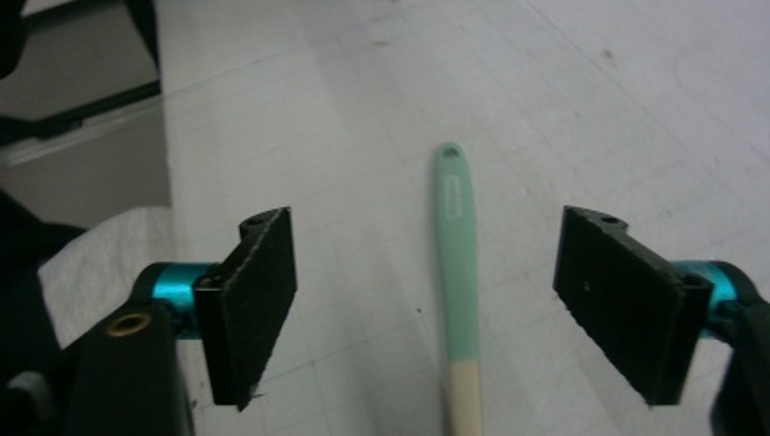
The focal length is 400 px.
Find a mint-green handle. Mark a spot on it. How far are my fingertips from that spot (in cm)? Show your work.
Where the fingertips would meet: pixel (415, 240), depth ≈ 11.2 cm
Mint-green handle: pixel (456, 209), depth ≈ 18.6 cm
Ahead = object depth - fingertip depth = 18.6 - 11.2 = 7.4 cm
Right of the fingertips ≈ 2.5 cm
Down from the fingertips ≈ -1.0 cm
Straight-line distance = √(ahead² + right² + down²) = √(7.4² + 2.5² + (-1.0)²) = 7.9 cm
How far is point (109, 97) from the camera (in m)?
1.252
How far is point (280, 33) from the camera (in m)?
0.282
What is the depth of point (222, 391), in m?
0.072
